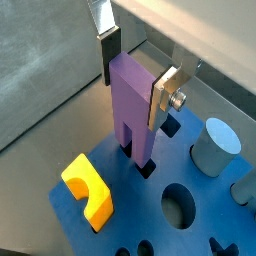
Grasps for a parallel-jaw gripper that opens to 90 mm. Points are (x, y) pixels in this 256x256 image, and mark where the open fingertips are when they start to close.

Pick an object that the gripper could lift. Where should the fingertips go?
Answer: [[80, 208], [107, 176]]

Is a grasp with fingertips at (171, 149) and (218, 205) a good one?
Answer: No

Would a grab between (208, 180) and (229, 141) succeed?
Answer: Yes

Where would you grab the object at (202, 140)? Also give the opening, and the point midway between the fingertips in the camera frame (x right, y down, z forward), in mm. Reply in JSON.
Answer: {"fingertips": [[188, 135], [225, 183]], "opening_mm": 62, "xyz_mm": [105, 29, 203]}

